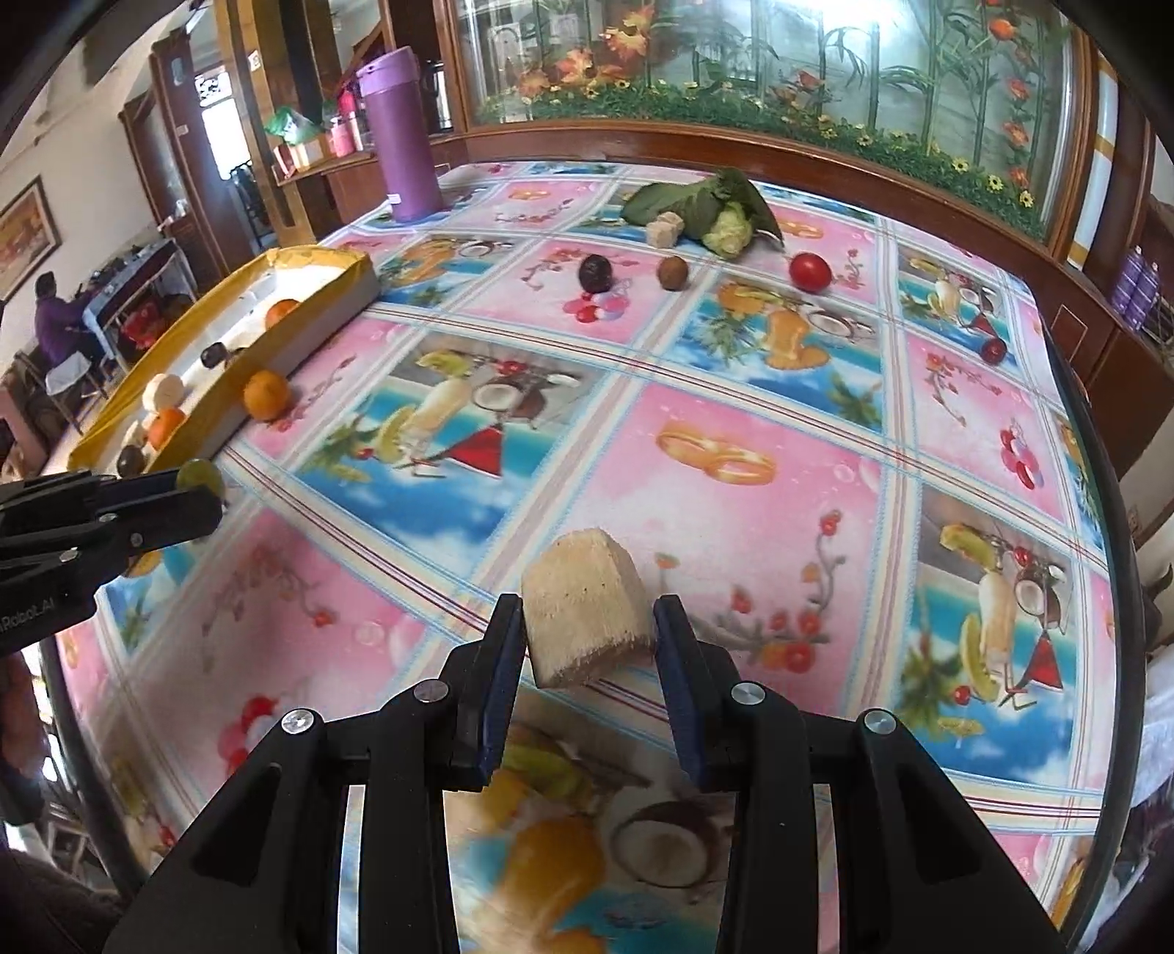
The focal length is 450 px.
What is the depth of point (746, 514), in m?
0.172
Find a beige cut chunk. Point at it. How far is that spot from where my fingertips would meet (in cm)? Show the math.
Where the fingertips would meet: pixel (587, 614), depth ≈ 12.9 cm
Beige cut chunk: pixel (588, 618), depth ≈ 10.1 cm
Ahead = object depth − fingertip depth = 10.1 − 12.9 = -2.8 cm
Right of the fingertips ≈ 0.0 cm
Down from the fingertips ≈ -0.7 cm
Total distance = √(ahead² + right² + down²) = √((-2.8)² + 0.0² + (-0.7)²) = 2.9 cm
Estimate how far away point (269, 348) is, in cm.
23.1
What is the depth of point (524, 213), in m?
0.398
